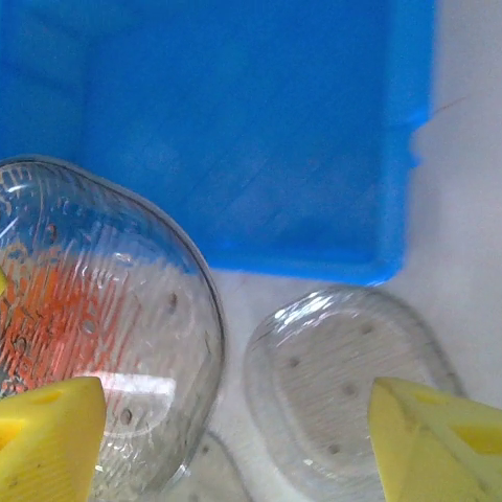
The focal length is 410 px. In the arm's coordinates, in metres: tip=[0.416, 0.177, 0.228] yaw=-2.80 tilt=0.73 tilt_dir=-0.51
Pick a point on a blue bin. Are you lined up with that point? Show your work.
Blue bin: pixel (261, 119)
Spot straight below the gripper: (395, 318)
Offset right in the picture ~ -0.097 m
Offset up in the picture ~ 0.152 m
Picture right, in the arm's axes = (cos(yaw), sin(yaw)) = (cos(-2.80), sin(-2.80)) = (-0.942, -0.335)
Picture up, in the arm's axes = (-sin(yaw), cos(yaw)) = (0.335, -0.942)
Move = offset right * picture right + offset up * picture up = -0.097 * (-0.942, -0.335) + 0.152 * (0.335, -0.942) = (0.142, -0.111) m
New position = tip + move = (0.416, 0.177) + (0.142, -0.111) = (0.558, 0.066) m
Length of the move = sqrt(0.142**2 + (-0.111)**2) = 0.180 m
Lined up (within 0.02 m)? 0.180 >= 0.02, so no
